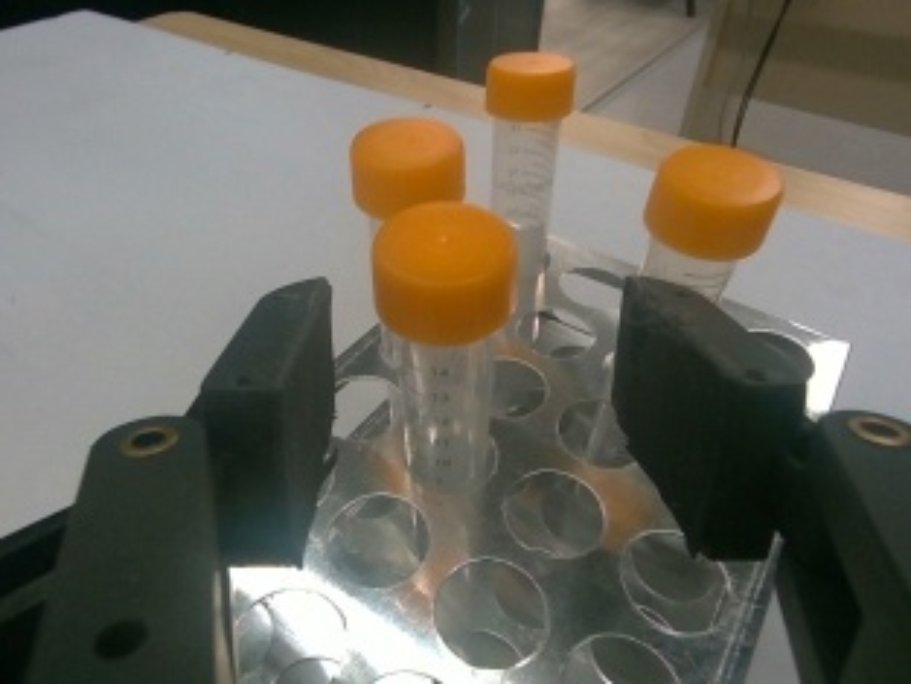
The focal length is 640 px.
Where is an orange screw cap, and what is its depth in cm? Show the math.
Pixel: (406, 152)
Endpoints: (354, 172), (464, 163)
Size in pixels = sqrt((464 - 354)^2 + (172 - 163)^2) = 110 px
Real size ≈ 2.0 cm
Distance = focal length * real size / size in pixels = 640 * 2.0 / 110 = 11.6 cm
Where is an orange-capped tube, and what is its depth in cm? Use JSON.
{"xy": [446, 243], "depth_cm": 8.3}
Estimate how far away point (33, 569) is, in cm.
6.7
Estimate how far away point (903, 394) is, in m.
0.246
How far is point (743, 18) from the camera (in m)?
1.302
